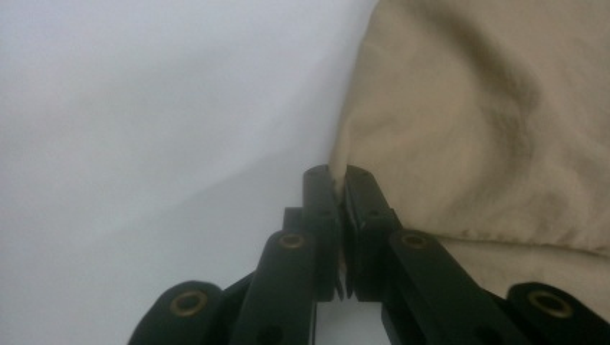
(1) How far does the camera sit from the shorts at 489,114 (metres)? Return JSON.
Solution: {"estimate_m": 0.159}
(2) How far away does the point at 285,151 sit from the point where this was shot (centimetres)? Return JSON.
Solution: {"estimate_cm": 13.8}
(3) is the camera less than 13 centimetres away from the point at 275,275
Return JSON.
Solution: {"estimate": true}
